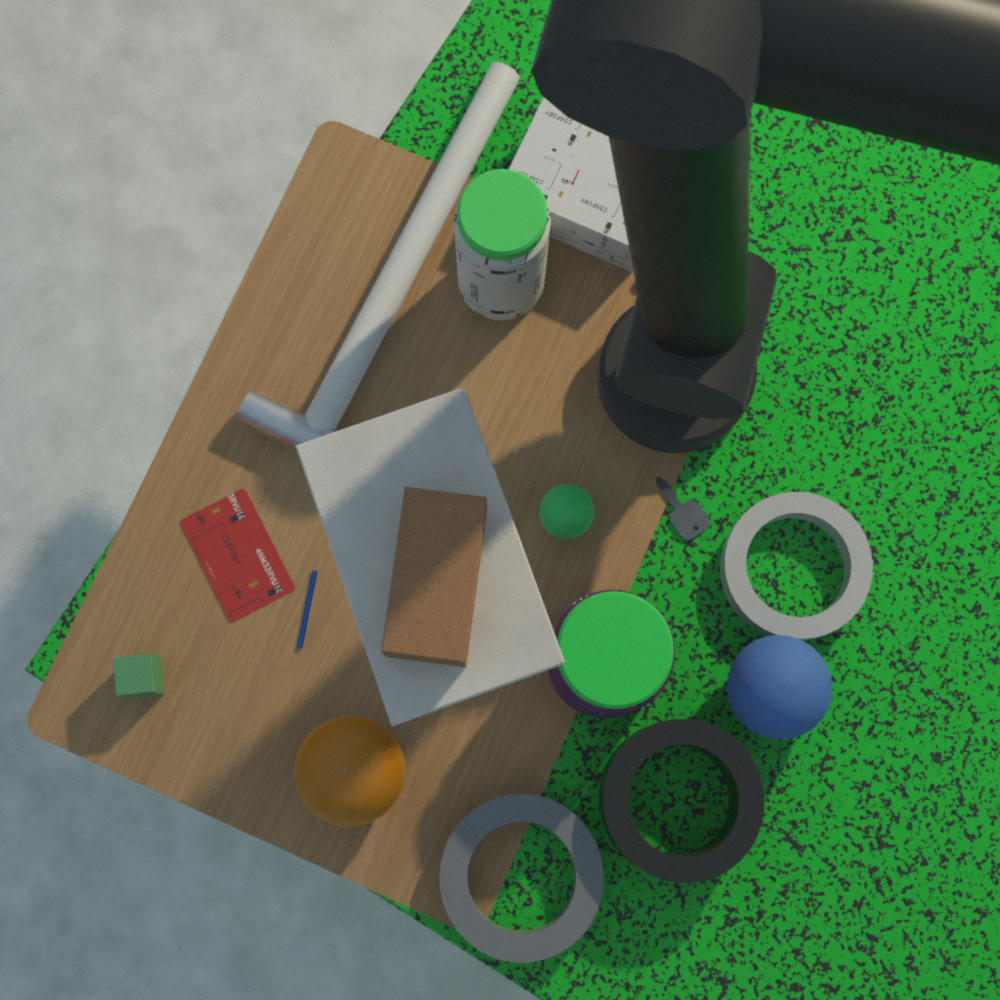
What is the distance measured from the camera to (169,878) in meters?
1.70

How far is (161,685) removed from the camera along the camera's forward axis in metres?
1.10

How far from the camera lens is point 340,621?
1.12 metres

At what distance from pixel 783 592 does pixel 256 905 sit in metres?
0.84

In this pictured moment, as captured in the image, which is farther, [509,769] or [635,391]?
[509,769]

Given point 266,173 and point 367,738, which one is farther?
point 266,173

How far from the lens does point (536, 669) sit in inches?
33.51

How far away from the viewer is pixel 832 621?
1096 millimetres

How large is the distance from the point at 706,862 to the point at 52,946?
3.075 ft

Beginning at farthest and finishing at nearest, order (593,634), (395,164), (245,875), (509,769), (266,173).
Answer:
(266,173)
(245,875)
(395,164)
(509,769)
(593,634)

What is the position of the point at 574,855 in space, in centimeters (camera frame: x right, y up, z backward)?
(5.2, -24.8, -106.7)

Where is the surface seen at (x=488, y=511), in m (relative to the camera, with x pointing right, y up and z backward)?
(-0.007, -0.007, -0.867)

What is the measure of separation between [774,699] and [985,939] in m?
0.24

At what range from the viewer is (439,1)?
1.89 meters

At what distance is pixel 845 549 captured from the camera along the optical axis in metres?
1.11

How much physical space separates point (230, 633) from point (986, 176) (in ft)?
2.20

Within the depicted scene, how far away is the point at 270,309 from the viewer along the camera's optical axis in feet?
3.81
